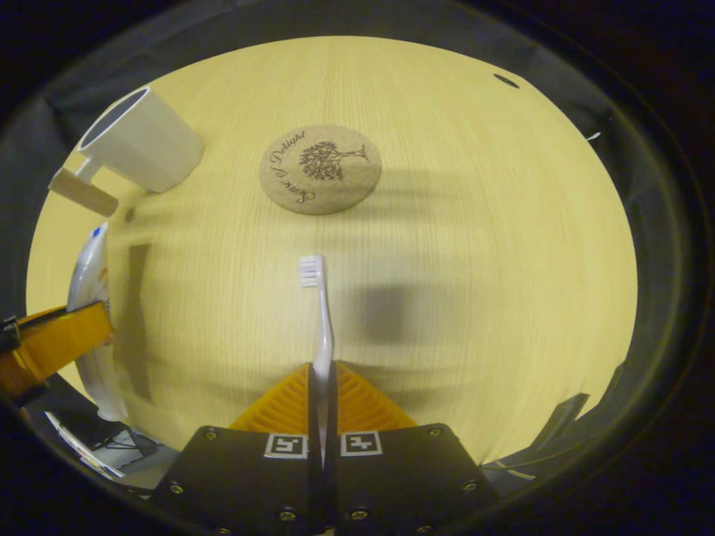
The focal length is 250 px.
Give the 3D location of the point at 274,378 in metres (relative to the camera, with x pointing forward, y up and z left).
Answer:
(0.151, -0.089, 0.057)

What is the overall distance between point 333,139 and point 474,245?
0.155m

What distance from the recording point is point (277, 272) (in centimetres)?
16.7

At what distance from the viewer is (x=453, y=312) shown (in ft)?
0.539

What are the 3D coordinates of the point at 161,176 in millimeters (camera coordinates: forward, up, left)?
(161, 107, 176)

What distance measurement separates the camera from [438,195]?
182 millimetres

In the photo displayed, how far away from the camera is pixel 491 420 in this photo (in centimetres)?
14.7

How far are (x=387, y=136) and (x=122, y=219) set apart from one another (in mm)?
302

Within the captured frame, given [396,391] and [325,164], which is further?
[325,164]

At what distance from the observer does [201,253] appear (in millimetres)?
170

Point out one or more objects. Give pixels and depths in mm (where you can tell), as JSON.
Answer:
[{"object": "toothpaste", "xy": [90, 277]}, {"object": "desktop", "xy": [477, 223], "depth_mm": 179}, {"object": "toothbrush", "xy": [326, 341], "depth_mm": 156}]

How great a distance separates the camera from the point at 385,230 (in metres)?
0.176

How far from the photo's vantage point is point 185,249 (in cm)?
17.1

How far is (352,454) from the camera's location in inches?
2.32

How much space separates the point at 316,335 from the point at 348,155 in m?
0.163

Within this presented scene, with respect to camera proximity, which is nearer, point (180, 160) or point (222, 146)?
point (180, 160)

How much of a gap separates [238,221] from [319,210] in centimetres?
6.6
